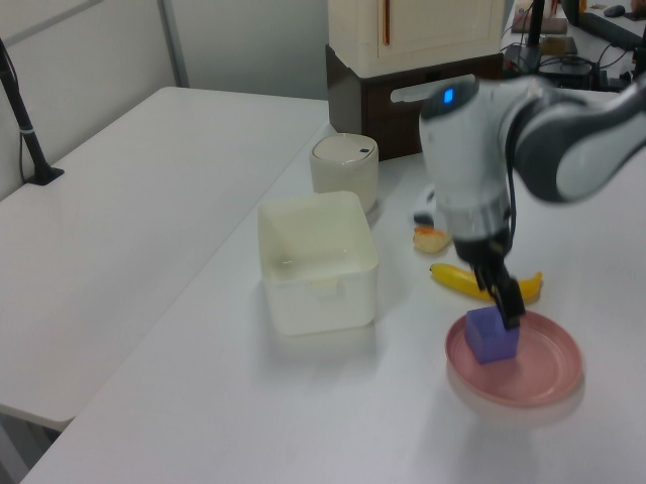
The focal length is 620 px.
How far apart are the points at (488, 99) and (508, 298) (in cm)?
26.2
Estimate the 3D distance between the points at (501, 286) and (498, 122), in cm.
21.2
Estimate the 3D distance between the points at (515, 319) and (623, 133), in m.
0.305
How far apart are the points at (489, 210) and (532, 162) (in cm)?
11.1
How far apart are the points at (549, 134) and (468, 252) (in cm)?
21.2
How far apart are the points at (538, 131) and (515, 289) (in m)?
0.229
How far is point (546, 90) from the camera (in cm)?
70.0
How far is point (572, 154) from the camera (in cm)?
62.0
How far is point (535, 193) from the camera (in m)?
0.664
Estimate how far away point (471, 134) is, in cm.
68.1
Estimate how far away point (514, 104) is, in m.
0.699
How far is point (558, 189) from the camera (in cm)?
63.9
